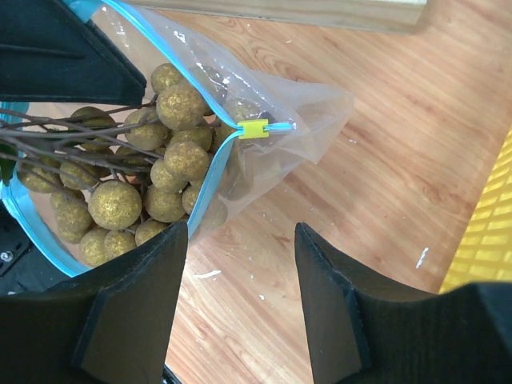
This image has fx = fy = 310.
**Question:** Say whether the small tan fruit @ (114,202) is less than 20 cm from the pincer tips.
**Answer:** yes

